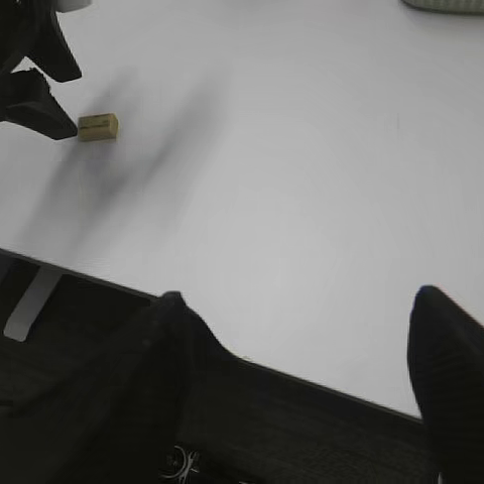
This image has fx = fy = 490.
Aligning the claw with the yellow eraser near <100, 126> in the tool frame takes 0.172 meters left and 0.032 meters down.
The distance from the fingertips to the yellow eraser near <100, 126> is 0.387 meters.
